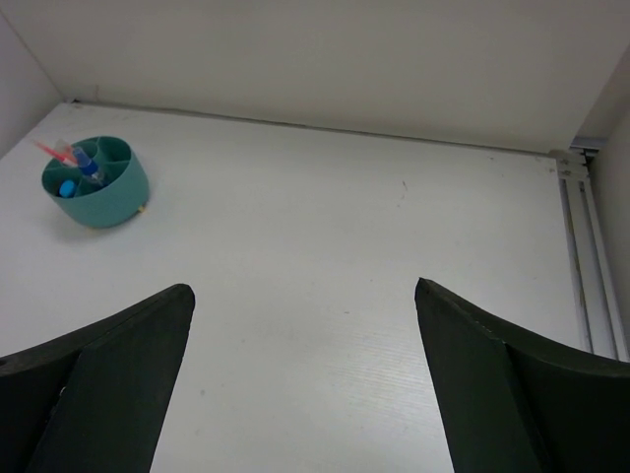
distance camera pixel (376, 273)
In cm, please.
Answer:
Maybe 59 cm.
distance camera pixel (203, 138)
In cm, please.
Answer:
Maybe 81 cm.
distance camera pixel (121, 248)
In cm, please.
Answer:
Maybe 65 cm.
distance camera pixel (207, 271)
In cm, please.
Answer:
Maybe 61 cm.
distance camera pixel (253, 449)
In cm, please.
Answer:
Maybe 46 cm.
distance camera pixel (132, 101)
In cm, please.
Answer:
Maybe 91 cm.
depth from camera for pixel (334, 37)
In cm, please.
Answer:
It's about 66 cm away.
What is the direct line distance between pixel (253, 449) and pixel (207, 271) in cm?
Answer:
Best guess: 27 cm.
